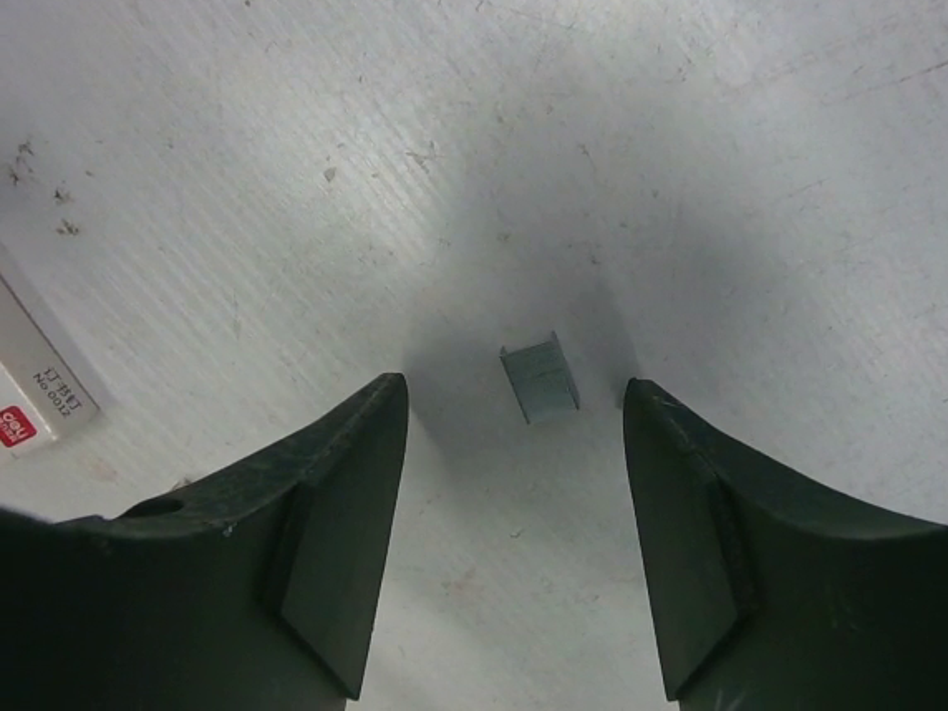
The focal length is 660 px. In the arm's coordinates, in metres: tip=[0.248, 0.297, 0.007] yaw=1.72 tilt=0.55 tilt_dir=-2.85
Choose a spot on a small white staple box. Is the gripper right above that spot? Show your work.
Small white staple box: pixel (45, 403)
Going straight down, the gripper lands at: (514, 393)
Error right in the image ≈ -0.110 m
Error up in the image ≈ -0.005 m
Image right, in the arm's axes = (cos(yaw), sin(yaw)) = (cos(1.72), sin(1.72)) = (-0.149, 0.989)
Image up, in the arm's axes = (-sin(yaw), cos(yaw)) = (-0.989, -0.149)
Move = error right × image right + error up × image up = -0.110 × (-0.149, 0.989) + (-0.005) × (-0.989, -0.149) = (0.021, -0.108) m
Goal = tip + move = (0.248, 0.297) + (0.021, -0.108) = (0.269, 0.189) m
Length of the move = √(0.021² + (-0.108)²) = 0.110 m
Lined up (within 0.02 m)? 0.110 ≥ 0.02, so no
